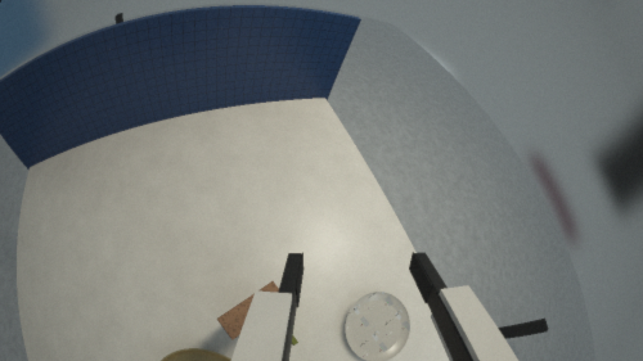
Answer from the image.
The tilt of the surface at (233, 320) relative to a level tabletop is 0 deg.
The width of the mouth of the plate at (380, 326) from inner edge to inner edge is 5.8 inches.
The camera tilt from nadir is 37 deg.
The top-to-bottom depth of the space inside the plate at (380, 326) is 0.4 inches.
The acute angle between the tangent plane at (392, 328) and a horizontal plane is 0 deg.
